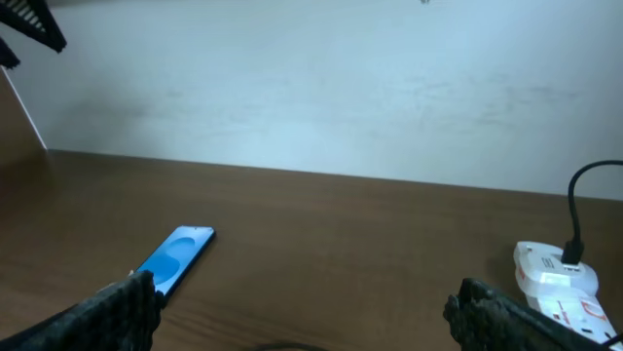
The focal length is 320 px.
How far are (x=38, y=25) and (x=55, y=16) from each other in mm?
580

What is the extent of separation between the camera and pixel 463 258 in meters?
0.448

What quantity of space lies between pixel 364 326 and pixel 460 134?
1.299 ft

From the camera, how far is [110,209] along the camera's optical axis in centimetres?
62.4

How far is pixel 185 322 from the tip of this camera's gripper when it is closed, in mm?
353

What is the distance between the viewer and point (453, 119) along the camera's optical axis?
0.574 meters

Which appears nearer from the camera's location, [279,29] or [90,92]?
[279,29]

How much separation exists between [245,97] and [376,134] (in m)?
0.287

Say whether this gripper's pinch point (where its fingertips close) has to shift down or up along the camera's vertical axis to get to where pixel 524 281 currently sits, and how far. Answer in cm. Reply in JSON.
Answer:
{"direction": "down", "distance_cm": 8.6}

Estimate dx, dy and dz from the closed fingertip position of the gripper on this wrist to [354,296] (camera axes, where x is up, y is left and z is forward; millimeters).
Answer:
(-120, -59, 305)

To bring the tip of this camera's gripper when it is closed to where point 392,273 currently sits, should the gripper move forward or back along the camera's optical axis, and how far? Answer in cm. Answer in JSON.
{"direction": "forward", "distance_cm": 33.7}

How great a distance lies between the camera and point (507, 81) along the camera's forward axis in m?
0.520

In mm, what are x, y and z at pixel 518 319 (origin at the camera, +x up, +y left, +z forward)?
(-31, -45, 67)

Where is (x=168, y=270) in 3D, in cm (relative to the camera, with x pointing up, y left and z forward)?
(-13.7, 20.0, 44.9)

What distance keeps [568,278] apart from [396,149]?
0.354 m

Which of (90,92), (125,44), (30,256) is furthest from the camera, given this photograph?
(90,92)

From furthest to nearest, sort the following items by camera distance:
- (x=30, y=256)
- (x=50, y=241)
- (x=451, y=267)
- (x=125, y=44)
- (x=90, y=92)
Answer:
1. (x=90, y=92)
2. (x=125, y=44)
3. (x=50, y=241)
4. (x=30, y=256)
5. (x=451, y=267)

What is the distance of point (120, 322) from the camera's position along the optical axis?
7.7cm

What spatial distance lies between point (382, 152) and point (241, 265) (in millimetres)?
355

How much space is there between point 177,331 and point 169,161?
534 mm

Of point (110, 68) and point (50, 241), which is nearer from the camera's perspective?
point (50, 241)

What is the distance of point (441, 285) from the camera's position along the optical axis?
16.04 inches

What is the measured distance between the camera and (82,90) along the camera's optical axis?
81.2 cm

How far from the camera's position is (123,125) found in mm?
824

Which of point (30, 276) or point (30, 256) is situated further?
point (30, 256)

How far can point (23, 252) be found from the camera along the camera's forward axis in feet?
1.698

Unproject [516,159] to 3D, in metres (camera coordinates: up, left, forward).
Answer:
(0.027, -0.379, 0.571)
